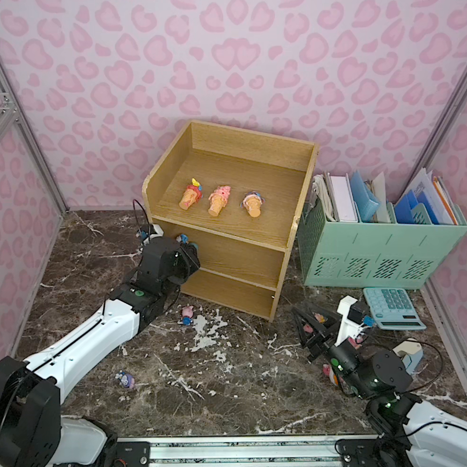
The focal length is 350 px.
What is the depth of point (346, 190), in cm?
90.1
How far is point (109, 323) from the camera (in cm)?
54.6
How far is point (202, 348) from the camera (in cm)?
91.4
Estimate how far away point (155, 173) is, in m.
0.747
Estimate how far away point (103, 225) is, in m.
1.198
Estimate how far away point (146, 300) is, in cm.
61.1
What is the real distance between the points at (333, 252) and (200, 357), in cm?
43.3
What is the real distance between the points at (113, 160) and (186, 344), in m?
0.617
